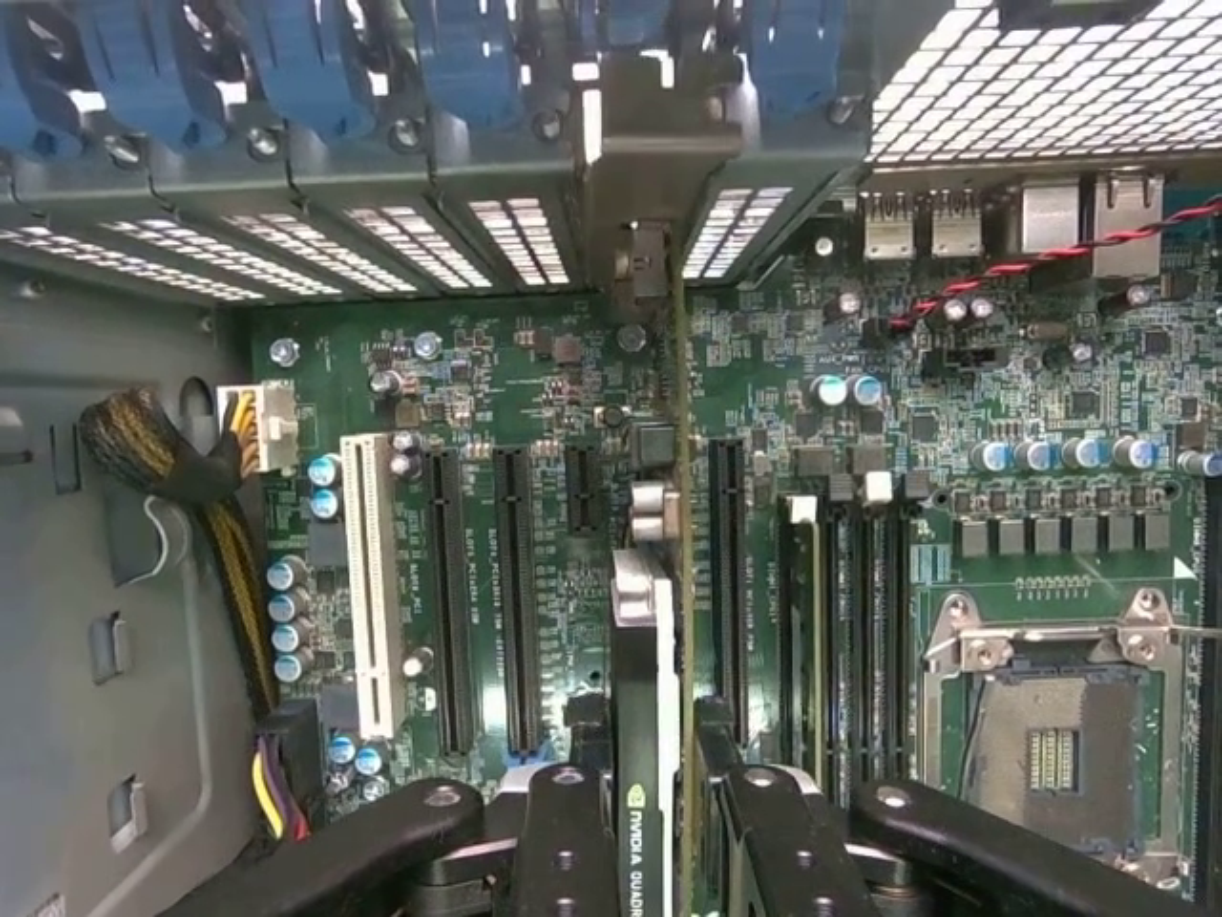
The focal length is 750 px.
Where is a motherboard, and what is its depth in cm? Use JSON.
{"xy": [951, 514], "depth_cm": 21.8}
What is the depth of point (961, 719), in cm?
22.1
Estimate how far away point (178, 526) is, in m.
0.179
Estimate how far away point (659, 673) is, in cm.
13.5
